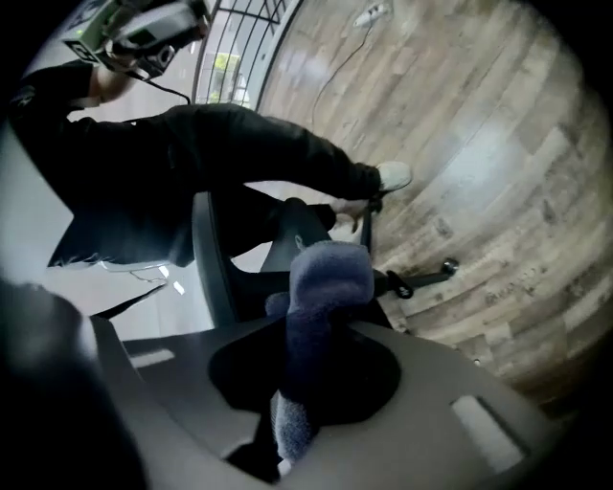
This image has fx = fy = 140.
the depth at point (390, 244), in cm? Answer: 58.5 cm
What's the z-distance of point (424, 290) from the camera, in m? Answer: 0.488 m
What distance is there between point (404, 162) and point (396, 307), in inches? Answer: 25.1 in
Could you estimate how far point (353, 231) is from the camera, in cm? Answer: 74.4 cm
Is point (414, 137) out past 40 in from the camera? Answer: No
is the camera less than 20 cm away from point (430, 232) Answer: No
